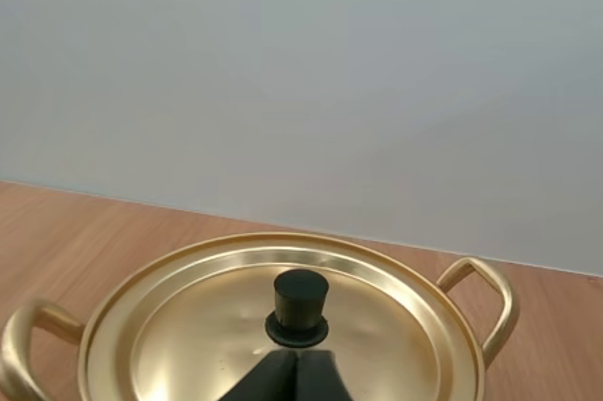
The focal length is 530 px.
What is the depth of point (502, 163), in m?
0.403
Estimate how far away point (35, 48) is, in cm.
37.9
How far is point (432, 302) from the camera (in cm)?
26.7
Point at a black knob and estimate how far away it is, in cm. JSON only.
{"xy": [296, 324], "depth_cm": 21.4}
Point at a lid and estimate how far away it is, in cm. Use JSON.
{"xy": [183, 328], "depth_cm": 22.6}
